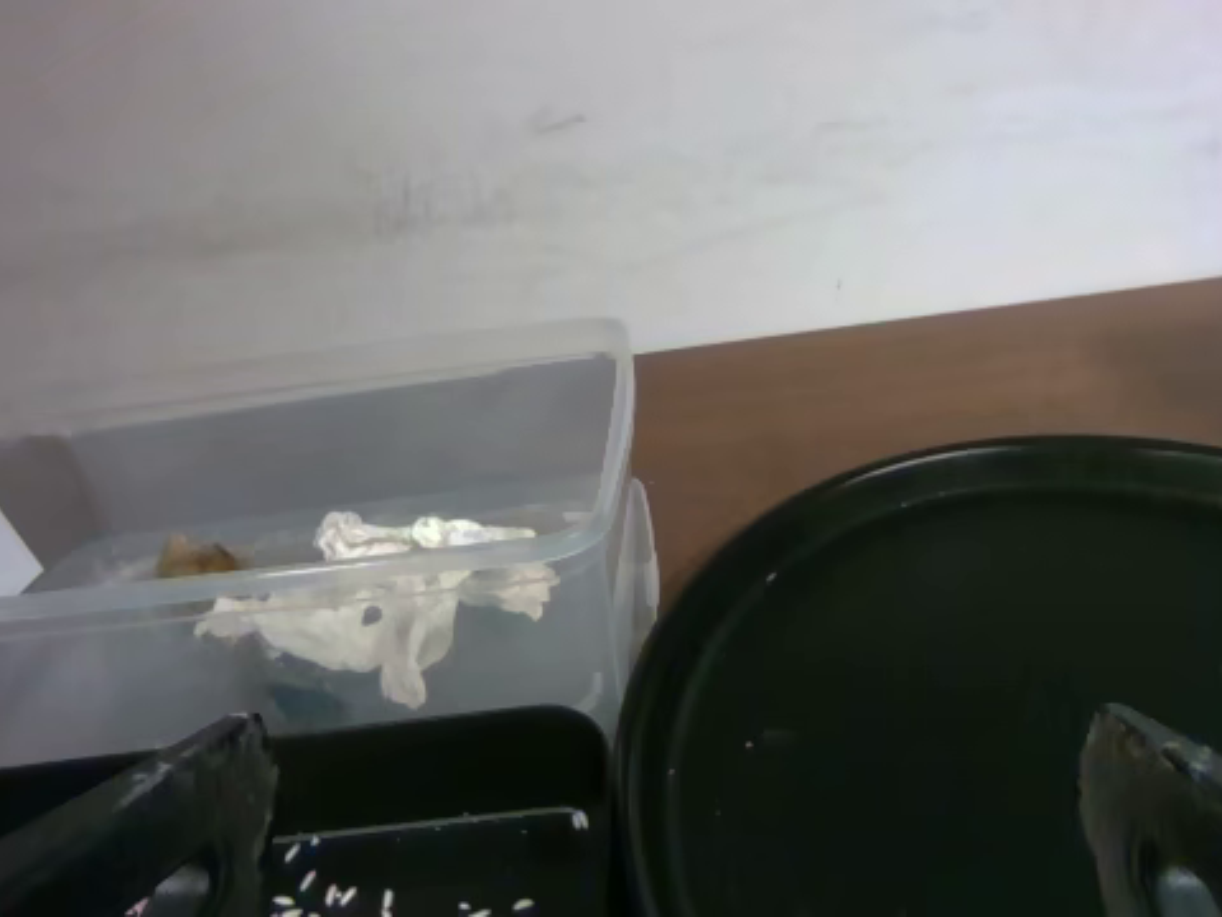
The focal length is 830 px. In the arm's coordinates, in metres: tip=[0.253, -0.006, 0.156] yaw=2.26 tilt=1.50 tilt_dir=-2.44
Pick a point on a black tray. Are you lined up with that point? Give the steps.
Black tray: at (1006, 584)
Spot straight below the gripper: below the image
Offset right in the image ≈ 0.122 m
Offset up in the image ≈ 0.217 m
Image right, in the arm's axes = (cos(yaw), sin(yaw)) = (cos(2.26), sin(2.26)) = (-0.636, 0.772)
Image up, in the arm's axes = (-sin(yaw), cos(yaw)) = (-0.772, -0.636)
Move = offset right · image right + offset up · image up = 0.122 · (-0.636, 0.772) + 0.217 · (-0.772, -0.636) = (-0.245, -0.044) m
Goal = tip + move = (0.253, -0.006) + (-0.245, -0.044) = (0.008, -0.050) m
Length of the move = √((-0.245)² + (-0.044)²) = 0.249 m
Lined up (within 0.02 m)? 0.249 ≥ 0.02, so no
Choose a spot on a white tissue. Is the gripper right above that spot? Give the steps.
White tissue: at (322, 632)
Spot straight below the gripper: below the image
Offset right in the image ≈ -0.127 m
Offset up in the image ≈ 0.134 m
Image right, in the arm's axes = (cos(yaw), sin(yaw)) = (cos(2.26), sin(2.26)) = (-0.636, 0.772)
Image up, in the arm's axes = (-sin(yaw), cos(yaw)) = (-0.772, -0.636)
Move = offset right · image right + offset up · image up = -0.127 · (-0.636, 0.772) + 0.134 · (-0.772, -0.636) = (-0.023, -0.183) m
Goal = tip + move = (0.253, -0.006) + (-0.023, -0.183) = (0.230, -0.189) m
Length of the move = √((-0.023)² + (-0.183)²) = 0.184 m
Lined up (within 0.02 m)? 0.184 ≥ 0.02, so no
